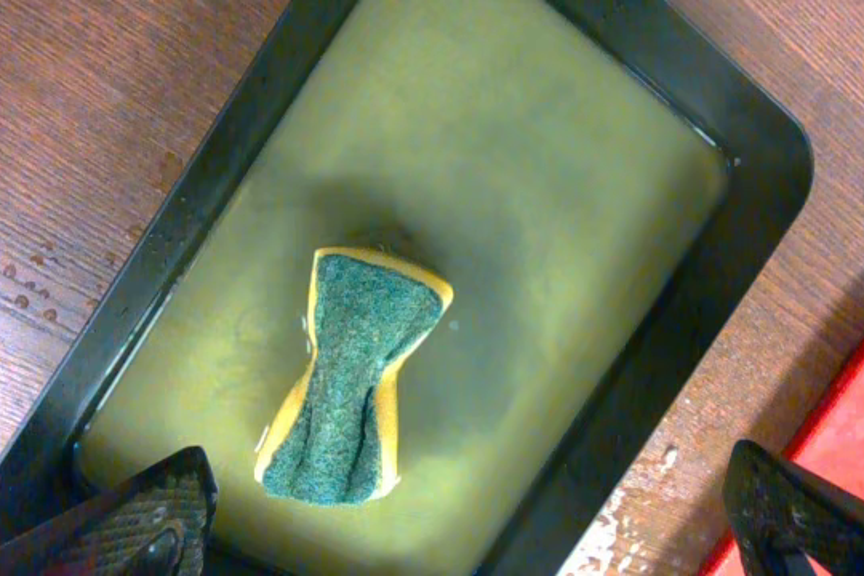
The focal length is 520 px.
Q1. In order to align with the dark tray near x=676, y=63, should the arm translate left or right?
A1. right

Q2. Sideways distance, fingertips to the sponge in meters? Digits only. Positive means right.
A2. -0.032

Q3. What depth does the camera see the dark tray at in meters? Digits only.
A3. 0.204

Q4. What is the forward (approach-axis) distance from the jaw tips to the sponge in meters? Digits only.
A4. 0.090

Q5. What's the end-effector-frame vertical offset between the gripper's line and the dark tray in meters? Digits only. Count up as positive.
A5. 0.063

